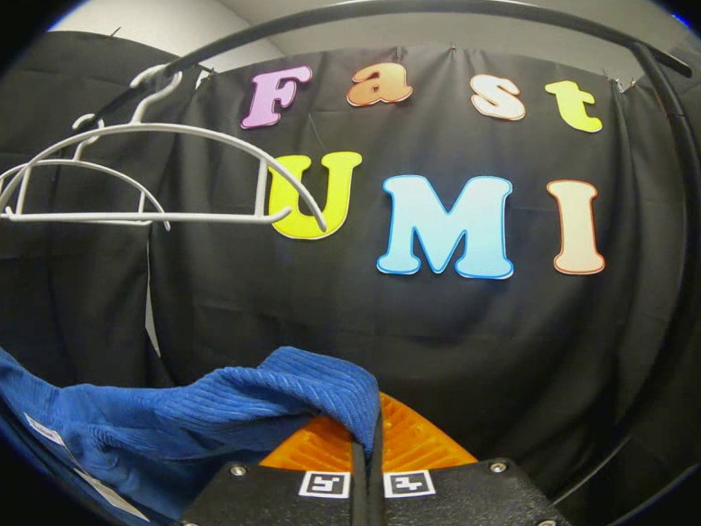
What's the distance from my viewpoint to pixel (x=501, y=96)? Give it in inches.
The camera is 26.9 inches from pixel (x=501, y=96).
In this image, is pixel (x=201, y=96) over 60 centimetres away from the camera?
Yes.
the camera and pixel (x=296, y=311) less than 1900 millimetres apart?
Yes.
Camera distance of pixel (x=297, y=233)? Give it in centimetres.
Somewhere near 87.6 centimetres.
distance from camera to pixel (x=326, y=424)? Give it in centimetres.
It's about 10.7 centimetres away.
